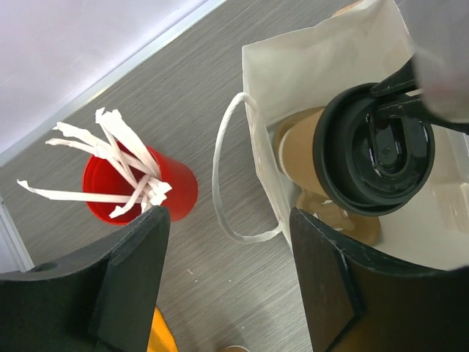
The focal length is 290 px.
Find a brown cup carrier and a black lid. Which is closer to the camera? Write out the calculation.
Brown cup carrier: at (363, 229), depth ≈ 43.4 cm
Black lid: at (374, 161), depth ≈ 17.6 cm
Depths: 17.6 < 43.4
Closer to the camera: black lid
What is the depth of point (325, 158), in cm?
18.0
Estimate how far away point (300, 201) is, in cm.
45.9
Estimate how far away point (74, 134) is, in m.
0.314
